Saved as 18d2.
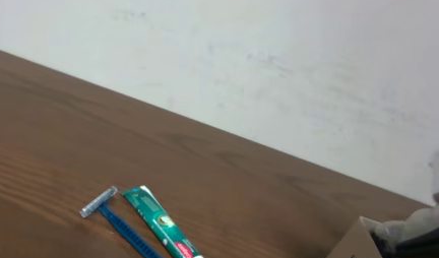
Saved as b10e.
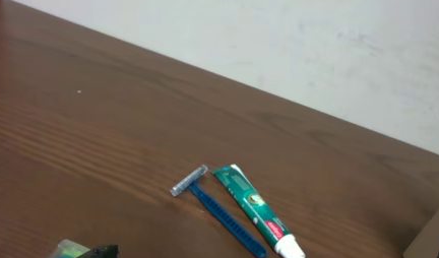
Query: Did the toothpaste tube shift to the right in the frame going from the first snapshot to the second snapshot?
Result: yes
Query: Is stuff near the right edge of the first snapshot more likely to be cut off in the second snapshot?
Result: yes
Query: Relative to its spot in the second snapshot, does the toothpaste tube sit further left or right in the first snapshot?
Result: left
